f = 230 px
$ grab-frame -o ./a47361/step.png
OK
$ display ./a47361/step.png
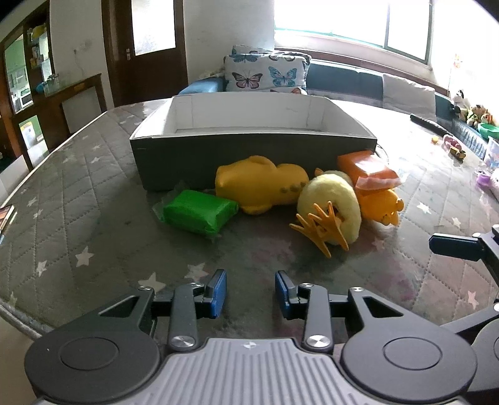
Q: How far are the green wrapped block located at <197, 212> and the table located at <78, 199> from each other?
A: I get 21 centimetres.
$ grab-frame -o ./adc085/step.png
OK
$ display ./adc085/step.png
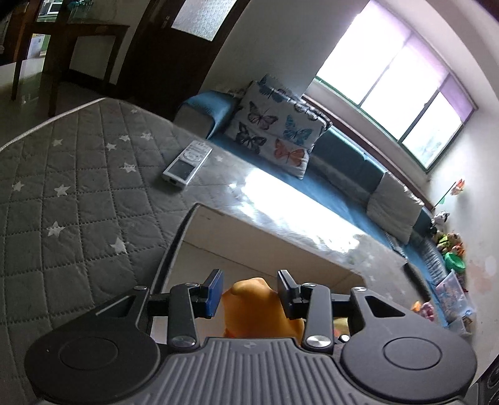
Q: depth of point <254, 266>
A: Looks like 32 centimetres.
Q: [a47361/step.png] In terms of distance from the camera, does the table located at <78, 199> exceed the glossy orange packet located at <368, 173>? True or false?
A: True
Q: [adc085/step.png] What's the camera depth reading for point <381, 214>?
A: The camera is 182 centimetres from point <381, 214>.
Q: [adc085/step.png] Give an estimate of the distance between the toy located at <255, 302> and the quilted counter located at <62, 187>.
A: 30 centimetres or so.
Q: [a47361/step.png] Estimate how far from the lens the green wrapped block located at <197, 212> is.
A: Roughly 19 centimetres.
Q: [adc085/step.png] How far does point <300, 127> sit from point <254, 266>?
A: Just about 141 centimetres.
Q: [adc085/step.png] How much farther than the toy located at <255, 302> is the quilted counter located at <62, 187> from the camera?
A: Depth difference is 11 centimetres.
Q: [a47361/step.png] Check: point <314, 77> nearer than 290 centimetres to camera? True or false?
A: True
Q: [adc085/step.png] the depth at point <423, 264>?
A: The depth is 176 centimetres.
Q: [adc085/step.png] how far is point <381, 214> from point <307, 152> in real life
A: 90 centimetres
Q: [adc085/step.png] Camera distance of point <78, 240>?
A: I'd estimate 21 centimetres.
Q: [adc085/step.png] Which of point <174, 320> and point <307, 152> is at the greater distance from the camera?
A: Point <307, 152> is more distant.
